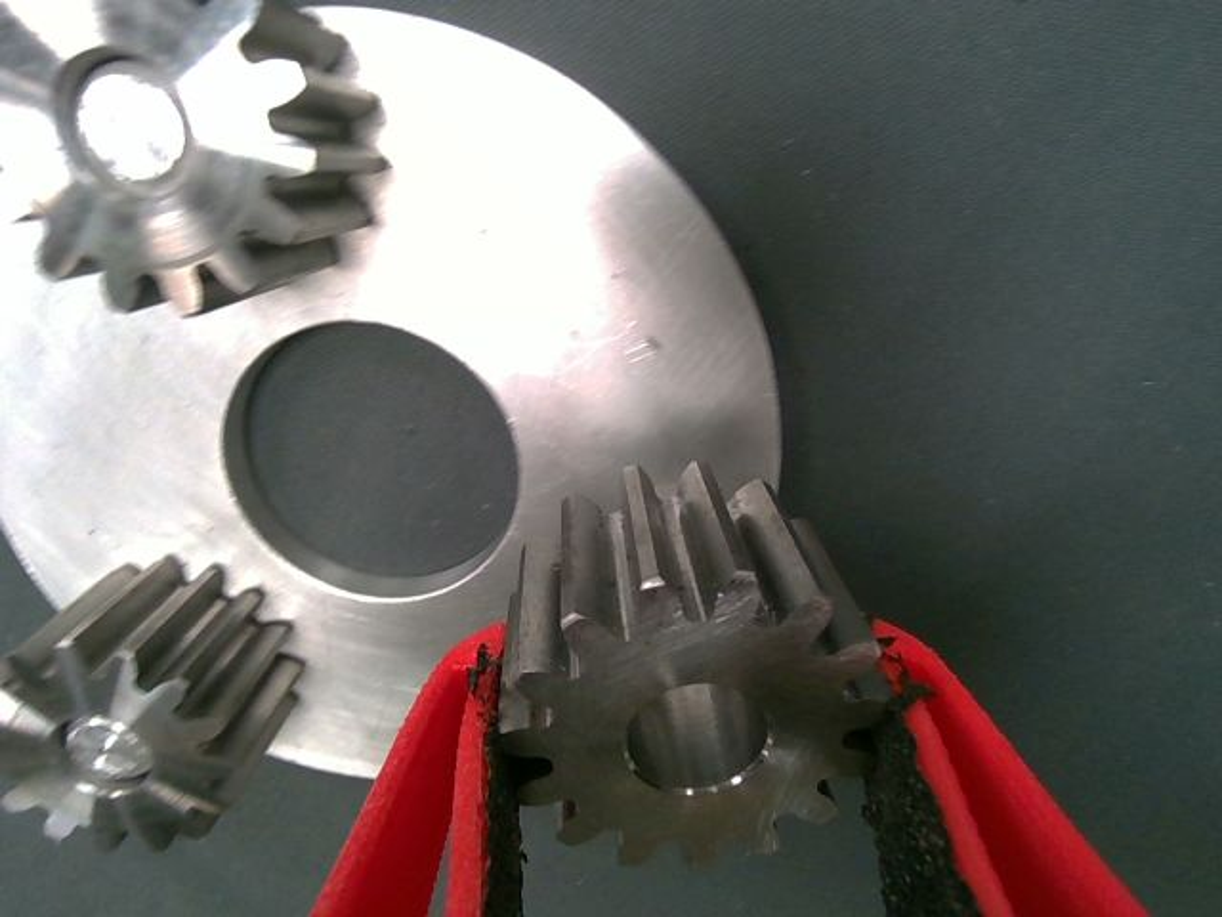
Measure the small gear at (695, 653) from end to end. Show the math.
Physical span ≈ 4.7 cm
Opposite edges: (695, 465), (695, 862)
Span in pixels = 862 - 465 = 397 px
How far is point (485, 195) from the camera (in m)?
0.112
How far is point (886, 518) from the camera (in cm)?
13.9
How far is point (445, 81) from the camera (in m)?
0.106
